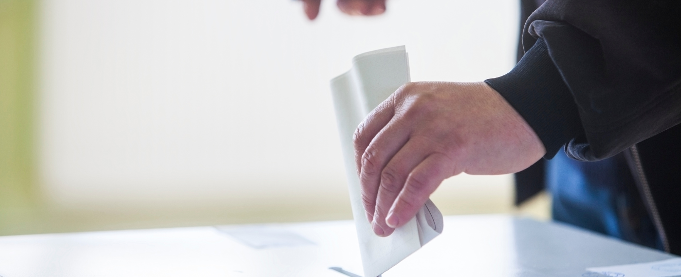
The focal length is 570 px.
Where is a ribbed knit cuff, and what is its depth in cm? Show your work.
Position in the image: (540, 98)
Edge pixels: (520, 60), (567, 142)
Size in the image = sqrt((567 - 520)**2 + (142 - 60)**2) = 95 px
Actual size ~ 7.5 cm
Depth = focal length * actual size / size in the image = 570 * 7.5 / 95 = 45.0 cm
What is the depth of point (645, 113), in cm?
42.8
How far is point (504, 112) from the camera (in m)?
0.432
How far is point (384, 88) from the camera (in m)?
0.471
